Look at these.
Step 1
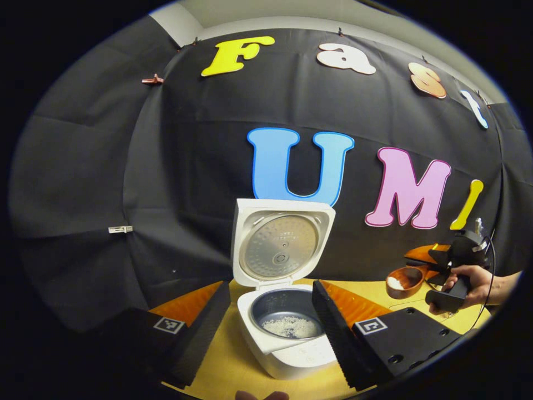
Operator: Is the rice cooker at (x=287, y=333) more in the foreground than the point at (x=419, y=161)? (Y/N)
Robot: Y
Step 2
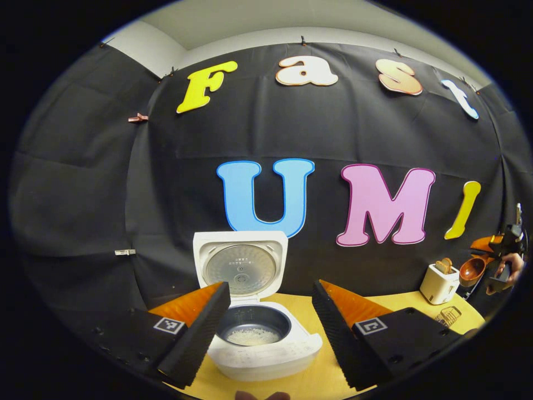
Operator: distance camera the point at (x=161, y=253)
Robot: Roughly 29 in from the viewpoint.
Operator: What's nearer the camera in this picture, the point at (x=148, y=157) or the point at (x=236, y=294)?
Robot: It looks like the point at (x=236, y=294) is nearer.
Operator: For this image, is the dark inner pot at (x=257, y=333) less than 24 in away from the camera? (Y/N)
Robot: Y
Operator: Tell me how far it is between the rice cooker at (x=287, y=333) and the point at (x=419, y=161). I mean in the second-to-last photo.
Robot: roughly 29 in
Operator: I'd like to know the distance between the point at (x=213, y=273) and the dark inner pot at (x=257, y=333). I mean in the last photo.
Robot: I get 10 in.
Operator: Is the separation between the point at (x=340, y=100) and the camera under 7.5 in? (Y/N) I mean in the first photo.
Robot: N
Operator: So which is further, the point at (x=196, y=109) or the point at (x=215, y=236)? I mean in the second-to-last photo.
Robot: Probably the point at (x=215, y=236).
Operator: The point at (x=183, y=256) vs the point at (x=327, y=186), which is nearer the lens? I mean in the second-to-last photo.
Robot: The point at (x=327, y=186) is nearer the lens.
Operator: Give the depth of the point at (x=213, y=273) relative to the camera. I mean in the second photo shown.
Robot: The depth is 16 in.
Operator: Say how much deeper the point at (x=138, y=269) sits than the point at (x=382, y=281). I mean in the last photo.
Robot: Estimated 4 in.
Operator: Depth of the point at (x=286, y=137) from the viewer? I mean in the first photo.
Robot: Maybe 21 in.
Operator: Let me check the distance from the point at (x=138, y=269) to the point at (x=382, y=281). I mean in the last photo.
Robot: That's roughly 44 in.
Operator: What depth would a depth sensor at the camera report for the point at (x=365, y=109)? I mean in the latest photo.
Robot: Close to 18 in.
